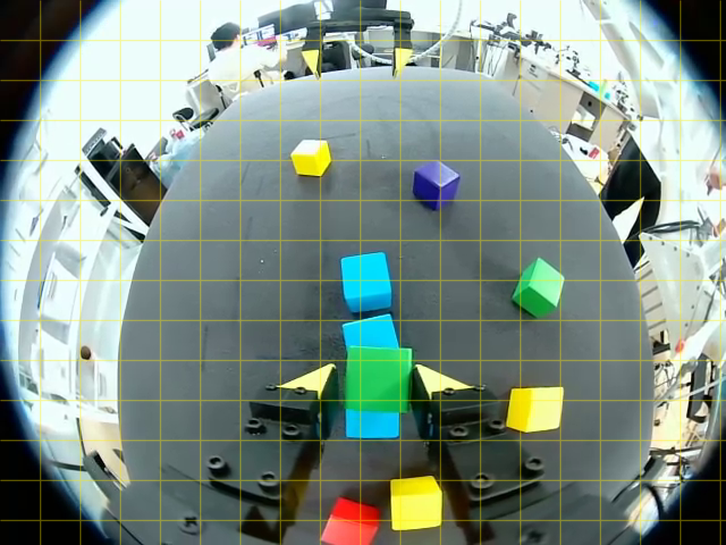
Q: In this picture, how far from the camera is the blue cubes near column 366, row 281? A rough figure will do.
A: 15 centimeters
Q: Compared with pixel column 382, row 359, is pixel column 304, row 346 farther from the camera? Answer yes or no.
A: Yes
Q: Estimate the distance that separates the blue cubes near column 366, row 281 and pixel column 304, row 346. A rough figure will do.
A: 7 centimeters
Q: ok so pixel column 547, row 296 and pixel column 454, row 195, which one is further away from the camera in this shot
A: Pixel column 454, row 195
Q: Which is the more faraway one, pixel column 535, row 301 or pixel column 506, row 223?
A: Pixel column 506, row 223
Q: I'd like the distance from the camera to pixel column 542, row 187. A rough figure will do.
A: 23 centimeters
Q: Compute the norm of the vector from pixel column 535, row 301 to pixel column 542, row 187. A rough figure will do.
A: 17 centimeters
